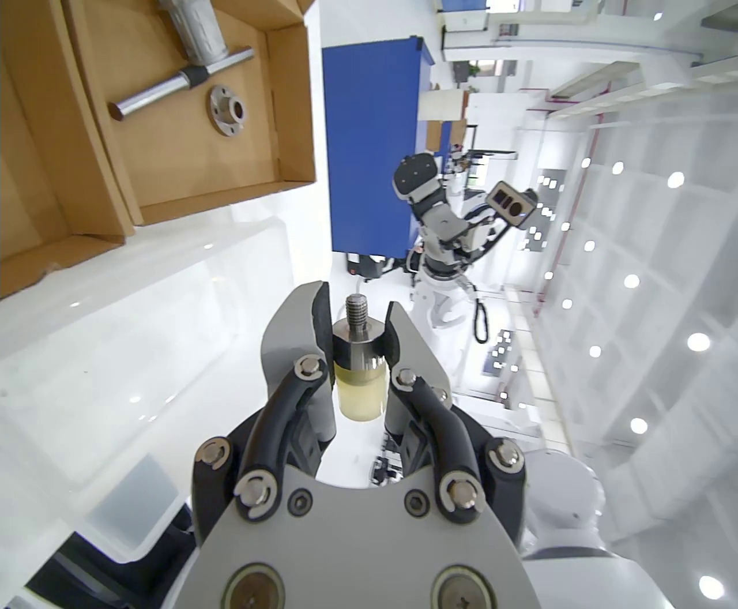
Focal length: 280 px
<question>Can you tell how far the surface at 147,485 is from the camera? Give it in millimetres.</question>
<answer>304 millimetres.</answer>
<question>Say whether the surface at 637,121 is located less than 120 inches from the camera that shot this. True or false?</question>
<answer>False.</answer>
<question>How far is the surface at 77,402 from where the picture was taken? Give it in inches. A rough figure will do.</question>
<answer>9 inches.</answer>
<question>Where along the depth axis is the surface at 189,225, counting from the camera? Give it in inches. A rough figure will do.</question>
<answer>12 inches.</answer>
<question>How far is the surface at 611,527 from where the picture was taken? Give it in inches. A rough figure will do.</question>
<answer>166 inches.</answer>
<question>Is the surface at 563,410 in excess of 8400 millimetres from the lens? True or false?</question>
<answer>False.</answer>
